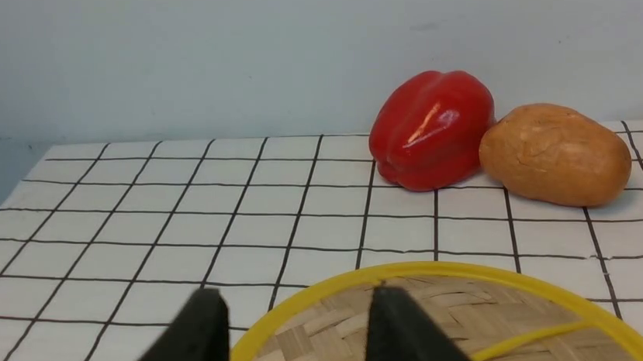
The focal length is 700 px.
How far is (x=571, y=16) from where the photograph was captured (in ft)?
1.748

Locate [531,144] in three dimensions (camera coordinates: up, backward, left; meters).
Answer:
(0.023, -0.447, -0.131)

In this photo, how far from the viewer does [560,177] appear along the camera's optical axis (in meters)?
0.445

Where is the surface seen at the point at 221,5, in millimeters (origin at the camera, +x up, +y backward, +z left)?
(137, -542, 78)

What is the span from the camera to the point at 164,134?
0.606 metres

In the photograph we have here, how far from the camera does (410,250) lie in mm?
442

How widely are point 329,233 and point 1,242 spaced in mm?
231

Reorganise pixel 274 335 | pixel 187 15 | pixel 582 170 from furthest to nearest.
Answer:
1. pixel 187 15
2. pixel 582 170
3. pixel 274 335

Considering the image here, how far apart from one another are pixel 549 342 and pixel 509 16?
0.933ft

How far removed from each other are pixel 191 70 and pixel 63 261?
0.641 ft

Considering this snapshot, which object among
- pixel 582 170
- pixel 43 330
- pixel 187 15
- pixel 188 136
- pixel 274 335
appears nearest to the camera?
pixel 274 335

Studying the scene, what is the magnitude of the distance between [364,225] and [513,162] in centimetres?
10.4

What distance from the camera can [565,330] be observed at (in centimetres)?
34.5

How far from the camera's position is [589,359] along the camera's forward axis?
329mm

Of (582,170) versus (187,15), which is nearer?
(582,170)

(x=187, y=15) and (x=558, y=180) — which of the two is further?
(x=187, y=15)

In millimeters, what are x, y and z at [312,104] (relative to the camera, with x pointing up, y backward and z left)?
(63, -583, 8)

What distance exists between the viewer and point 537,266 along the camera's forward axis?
0.419 m

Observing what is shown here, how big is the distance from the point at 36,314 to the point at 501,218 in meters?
0.296

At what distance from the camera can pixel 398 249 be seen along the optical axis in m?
0.442

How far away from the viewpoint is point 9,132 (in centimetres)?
61.6

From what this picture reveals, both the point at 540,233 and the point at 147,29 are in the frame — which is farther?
the point at 147,29

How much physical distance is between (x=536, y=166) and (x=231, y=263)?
0.660 feet
